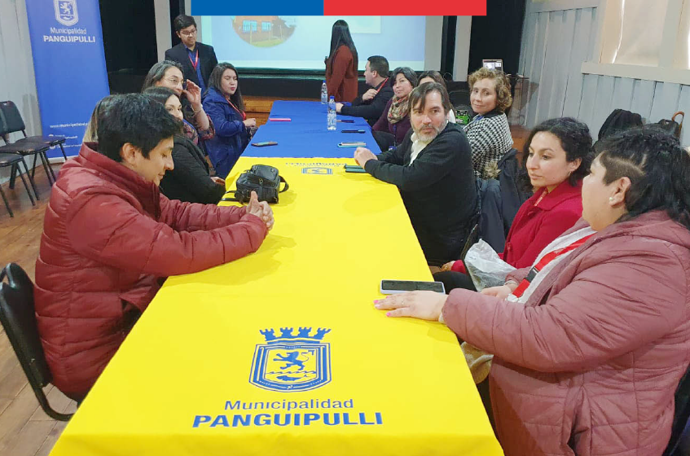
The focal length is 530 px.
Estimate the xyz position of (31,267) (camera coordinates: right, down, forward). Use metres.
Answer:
(-1.99, 0.25, 3.35)

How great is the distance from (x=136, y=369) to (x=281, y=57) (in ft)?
24.9

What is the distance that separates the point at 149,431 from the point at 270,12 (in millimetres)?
2437

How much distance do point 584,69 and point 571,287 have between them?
590cm

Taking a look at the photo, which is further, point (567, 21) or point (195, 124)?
point (567, 21)

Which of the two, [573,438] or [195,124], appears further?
[195,124]

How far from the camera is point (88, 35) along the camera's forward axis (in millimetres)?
5669

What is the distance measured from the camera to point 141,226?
1.34 meters

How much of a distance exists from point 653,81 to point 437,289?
4.42 meters

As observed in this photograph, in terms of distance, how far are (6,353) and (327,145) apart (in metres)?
2.10

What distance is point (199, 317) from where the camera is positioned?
4.02 feet

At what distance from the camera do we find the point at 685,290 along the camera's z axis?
40.0 inches

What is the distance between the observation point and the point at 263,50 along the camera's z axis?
8.01 meters

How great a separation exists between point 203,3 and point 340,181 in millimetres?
982

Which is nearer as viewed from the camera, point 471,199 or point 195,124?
point 471,199

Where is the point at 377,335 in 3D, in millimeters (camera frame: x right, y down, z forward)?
(71, 236, 1157)

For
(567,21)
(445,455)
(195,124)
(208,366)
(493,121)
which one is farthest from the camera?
(567,21)

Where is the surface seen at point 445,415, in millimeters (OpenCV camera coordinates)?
(174, 326, 916)

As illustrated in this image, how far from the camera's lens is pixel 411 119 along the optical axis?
259 centimetres

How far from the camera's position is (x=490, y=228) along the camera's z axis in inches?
102

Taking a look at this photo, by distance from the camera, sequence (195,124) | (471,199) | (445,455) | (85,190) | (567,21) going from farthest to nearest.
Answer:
(567,21) > (195,124) > (471,199) > (85,190) > (445,455)

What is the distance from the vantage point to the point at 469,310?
1.14 meters

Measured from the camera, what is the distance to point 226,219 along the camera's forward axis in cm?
179
